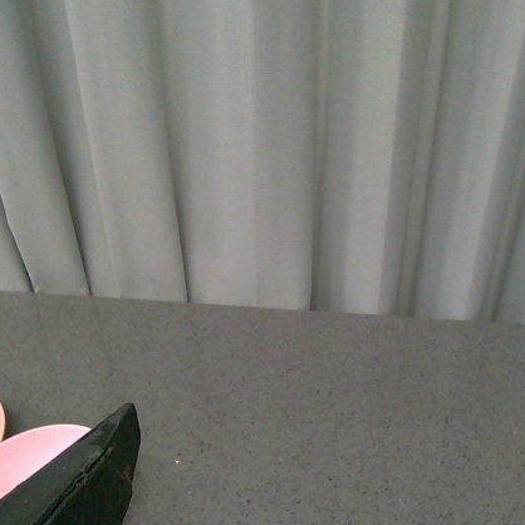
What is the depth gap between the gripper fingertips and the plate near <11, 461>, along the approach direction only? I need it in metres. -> Estimated 0.214 meters.
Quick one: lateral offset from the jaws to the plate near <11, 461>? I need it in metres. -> Roughly 0.242 meters left for the plate near <11, 461>.
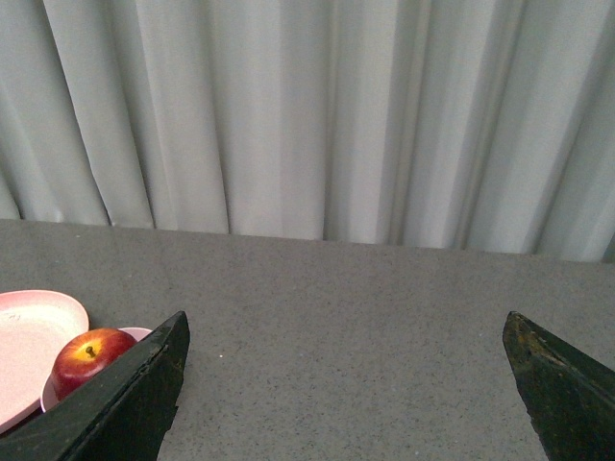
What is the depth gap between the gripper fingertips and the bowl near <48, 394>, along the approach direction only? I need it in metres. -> Estimated 0.162 meters.
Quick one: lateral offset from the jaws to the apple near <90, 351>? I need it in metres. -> Roughly 0.211 meters left for the apple near <90, 351>.
